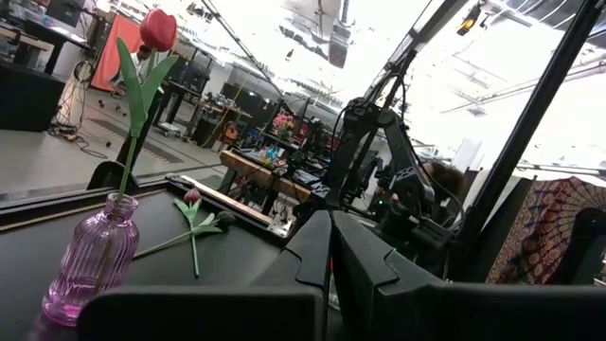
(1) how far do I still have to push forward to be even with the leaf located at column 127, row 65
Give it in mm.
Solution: 147
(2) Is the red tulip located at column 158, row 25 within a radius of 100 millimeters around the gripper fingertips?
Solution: No.
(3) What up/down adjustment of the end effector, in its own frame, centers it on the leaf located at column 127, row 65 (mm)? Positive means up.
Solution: 53
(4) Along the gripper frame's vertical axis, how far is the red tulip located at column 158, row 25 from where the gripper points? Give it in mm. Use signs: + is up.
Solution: 93
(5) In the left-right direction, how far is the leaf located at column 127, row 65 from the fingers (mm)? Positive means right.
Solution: -145
